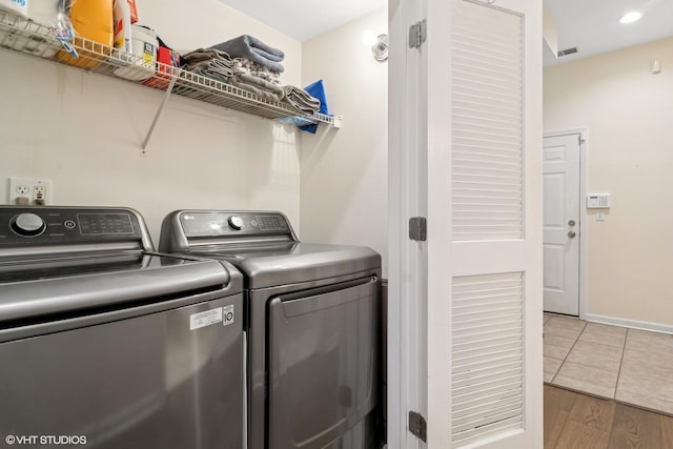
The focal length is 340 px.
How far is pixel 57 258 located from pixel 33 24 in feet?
2.36

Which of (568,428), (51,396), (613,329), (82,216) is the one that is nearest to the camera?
(51,396)

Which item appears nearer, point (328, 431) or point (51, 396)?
point (51, 396)

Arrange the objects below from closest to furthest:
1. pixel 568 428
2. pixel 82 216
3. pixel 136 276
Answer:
pixel 136 276 < pixel 82 216 < pixel 568 428

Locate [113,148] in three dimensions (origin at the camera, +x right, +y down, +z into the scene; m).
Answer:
(-0.97, -0.33, 1.49)

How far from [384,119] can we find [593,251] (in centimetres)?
302

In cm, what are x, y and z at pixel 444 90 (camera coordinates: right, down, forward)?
(40, -49, 126)

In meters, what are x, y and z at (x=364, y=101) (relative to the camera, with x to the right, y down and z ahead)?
(0.16, -0.71, 1.97)

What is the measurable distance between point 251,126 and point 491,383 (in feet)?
5.77

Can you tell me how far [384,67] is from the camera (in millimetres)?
1896

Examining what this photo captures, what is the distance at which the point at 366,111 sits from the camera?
196 cm

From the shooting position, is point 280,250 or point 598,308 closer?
point 280,250

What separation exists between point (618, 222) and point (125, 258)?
163 inches

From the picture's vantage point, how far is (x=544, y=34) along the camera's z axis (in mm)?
2623

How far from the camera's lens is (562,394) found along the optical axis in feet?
6.67

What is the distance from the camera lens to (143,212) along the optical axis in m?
1.58

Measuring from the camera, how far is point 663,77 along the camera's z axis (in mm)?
3117

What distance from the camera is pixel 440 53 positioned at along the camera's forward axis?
49.2 inches

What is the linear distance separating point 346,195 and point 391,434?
48.5 inches

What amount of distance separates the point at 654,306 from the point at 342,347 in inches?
139

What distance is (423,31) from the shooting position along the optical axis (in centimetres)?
125

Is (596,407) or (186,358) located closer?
(186,358)

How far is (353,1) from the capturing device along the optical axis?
1.85 m
